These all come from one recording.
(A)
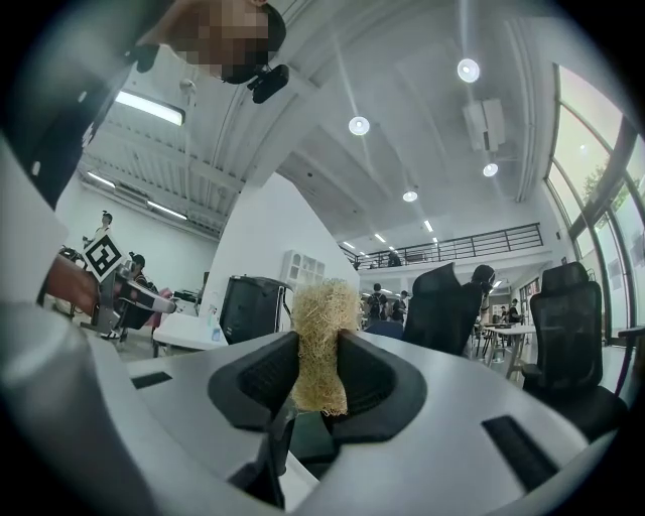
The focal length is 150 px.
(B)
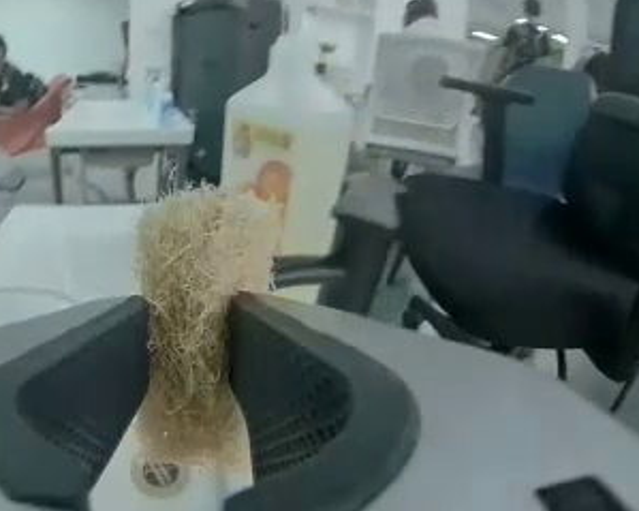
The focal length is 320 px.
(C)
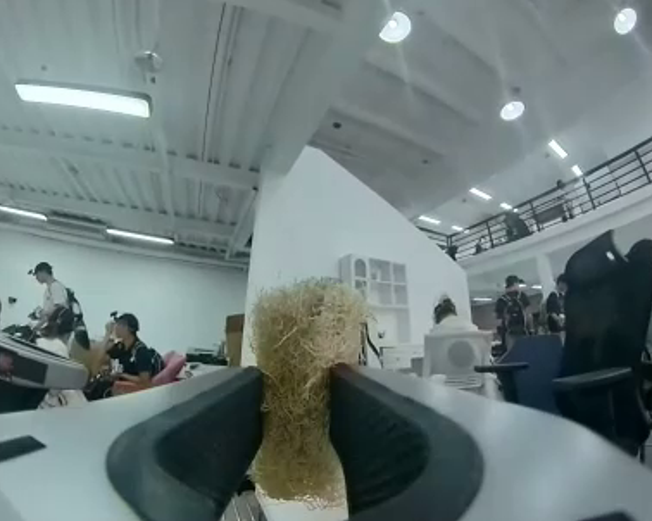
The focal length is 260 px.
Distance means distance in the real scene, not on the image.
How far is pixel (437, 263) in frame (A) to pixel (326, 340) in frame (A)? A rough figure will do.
6.3 metres
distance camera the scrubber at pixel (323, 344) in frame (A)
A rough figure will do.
0.1 metres
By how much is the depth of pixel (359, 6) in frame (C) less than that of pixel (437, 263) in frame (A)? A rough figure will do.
3.7 metres
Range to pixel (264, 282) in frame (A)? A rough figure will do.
1.5 metres
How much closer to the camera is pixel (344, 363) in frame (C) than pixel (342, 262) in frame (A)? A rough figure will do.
4.4 metres
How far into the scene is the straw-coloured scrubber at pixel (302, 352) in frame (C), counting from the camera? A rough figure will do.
0.1 metres
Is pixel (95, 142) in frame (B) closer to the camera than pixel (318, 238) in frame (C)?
yep
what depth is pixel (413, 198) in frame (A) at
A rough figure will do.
4.7 metres
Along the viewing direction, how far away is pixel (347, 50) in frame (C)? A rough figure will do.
1.2 metres
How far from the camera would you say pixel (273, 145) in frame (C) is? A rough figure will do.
2.2 metres
